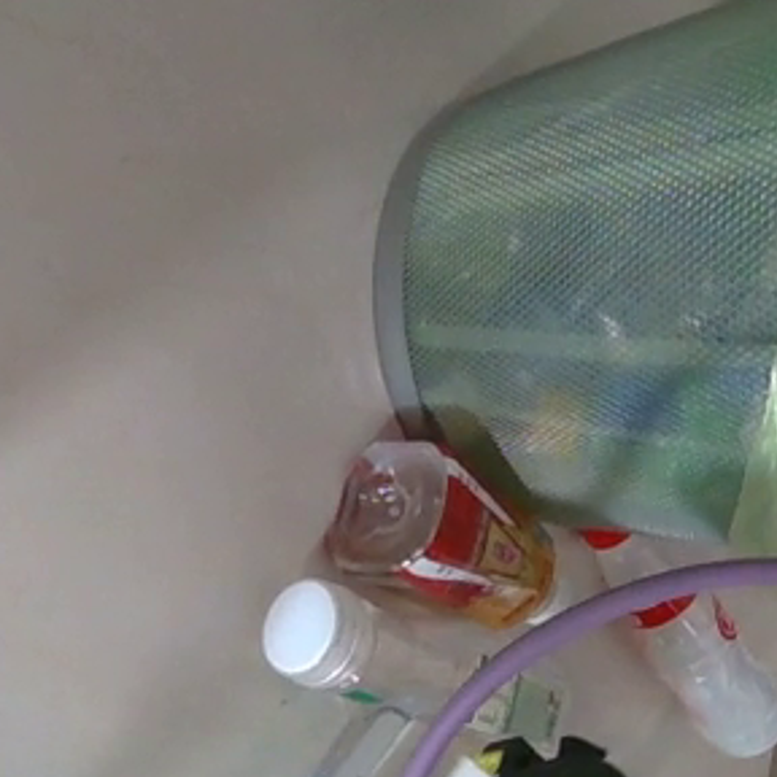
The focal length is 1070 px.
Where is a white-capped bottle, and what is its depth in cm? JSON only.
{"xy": [732, 700], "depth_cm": 62.7}
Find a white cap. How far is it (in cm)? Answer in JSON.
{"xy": [319, 627], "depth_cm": 39.7}
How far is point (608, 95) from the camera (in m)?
0.404
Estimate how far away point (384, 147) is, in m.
0.474
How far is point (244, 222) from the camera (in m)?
0.418
